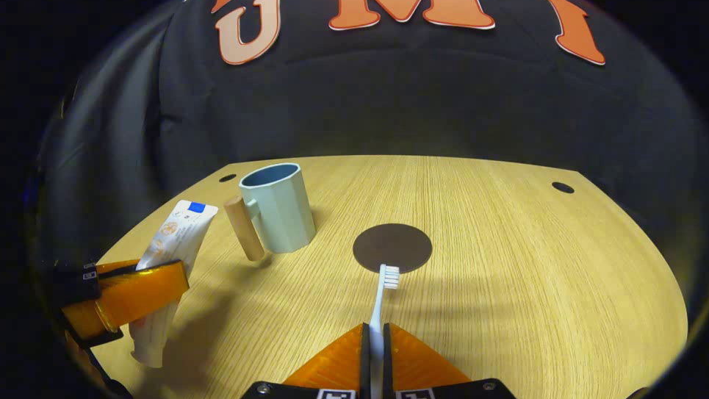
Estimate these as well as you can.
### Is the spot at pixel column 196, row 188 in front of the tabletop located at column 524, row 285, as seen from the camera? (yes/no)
No

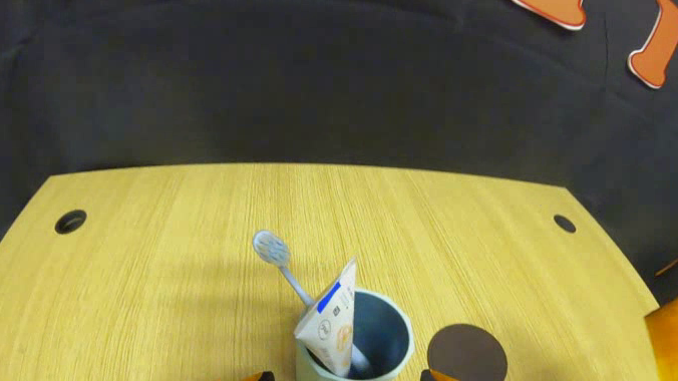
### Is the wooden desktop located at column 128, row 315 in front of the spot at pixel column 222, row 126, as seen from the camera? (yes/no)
Yes

